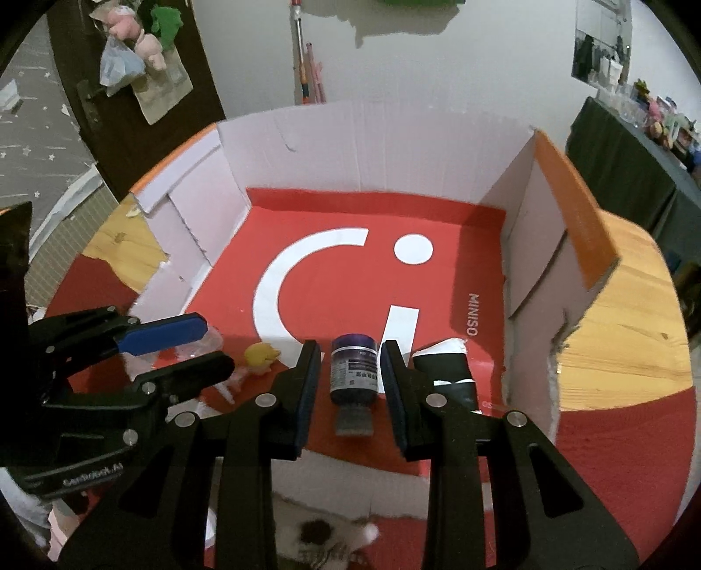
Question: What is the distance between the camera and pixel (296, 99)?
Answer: 1068 millimetres

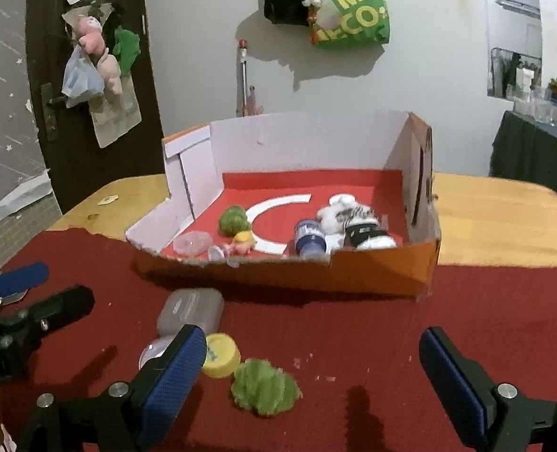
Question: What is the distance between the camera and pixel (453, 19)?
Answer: 819 millimetres

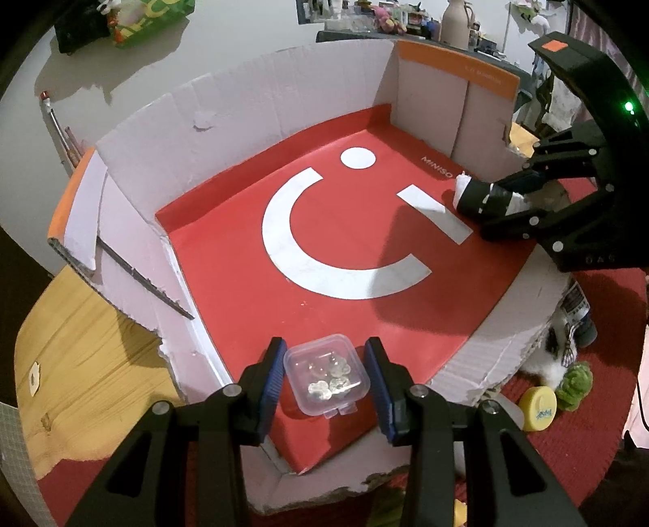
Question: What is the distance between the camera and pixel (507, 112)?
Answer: 127 millimetres

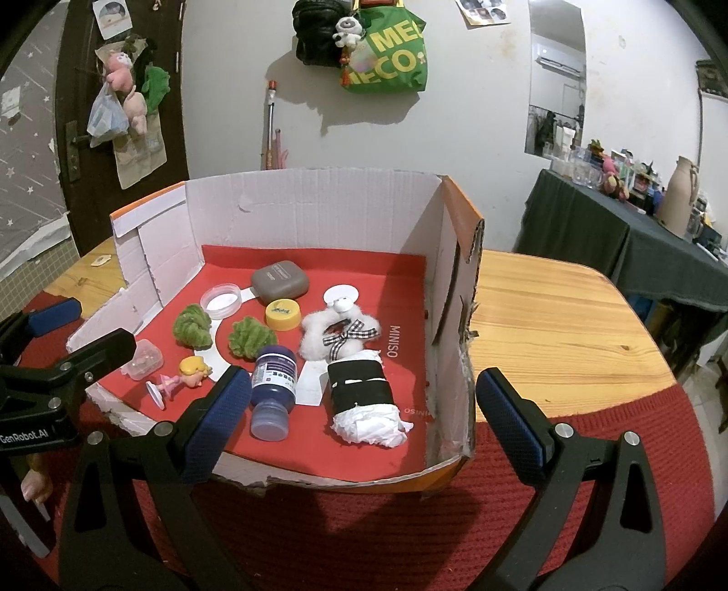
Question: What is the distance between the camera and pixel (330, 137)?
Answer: 1117 millimetres

